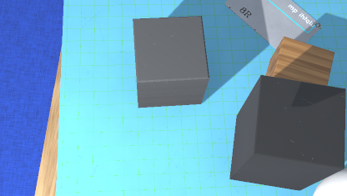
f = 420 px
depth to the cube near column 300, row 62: 35.9 cm
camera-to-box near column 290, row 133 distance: 28.8 cm
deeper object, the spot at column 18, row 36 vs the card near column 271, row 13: the spot at column 18, row 36
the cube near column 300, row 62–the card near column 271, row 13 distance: 9.0 cm
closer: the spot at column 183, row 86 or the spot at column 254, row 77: the spot at column 183, row 86
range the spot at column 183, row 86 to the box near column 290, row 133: 9.8 cm
